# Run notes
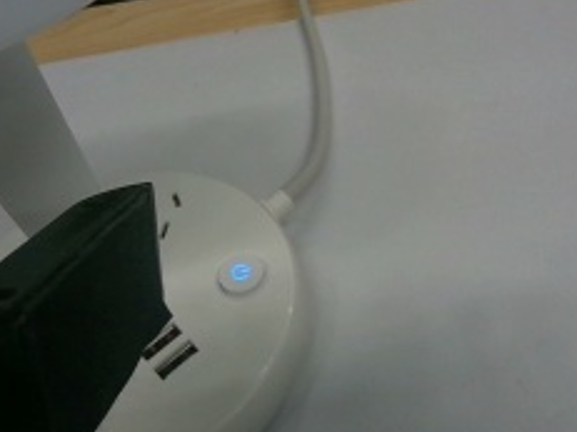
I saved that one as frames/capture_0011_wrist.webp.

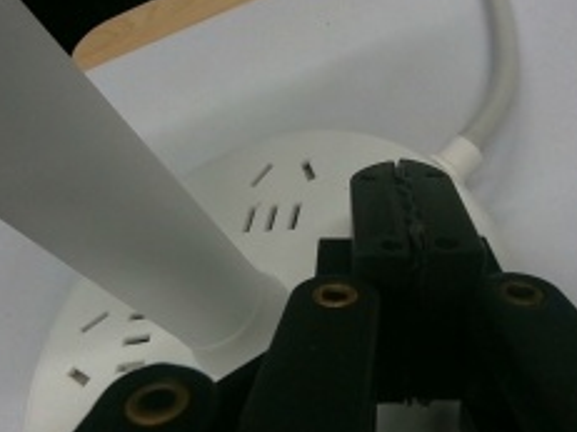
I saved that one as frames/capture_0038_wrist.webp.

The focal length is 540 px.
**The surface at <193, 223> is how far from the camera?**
9.6 centimetres

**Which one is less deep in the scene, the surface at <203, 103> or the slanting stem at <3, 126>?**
the slanting stem at <3, 126>

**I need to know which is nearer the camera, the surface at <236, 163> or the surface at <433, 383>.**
the surface at <433, 383>

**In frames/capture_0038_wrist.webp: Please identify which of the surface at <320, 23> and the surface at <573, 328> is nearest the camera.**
the surface at <573, 328>

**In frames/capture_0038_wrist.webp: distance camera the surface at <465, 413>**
7.7 centimetres

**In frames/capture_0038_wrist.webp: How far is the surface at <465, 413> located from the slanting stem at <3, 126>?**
7.3 centimetres

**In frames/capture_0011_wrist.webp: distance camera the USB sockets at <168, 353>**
17.1 centimetres

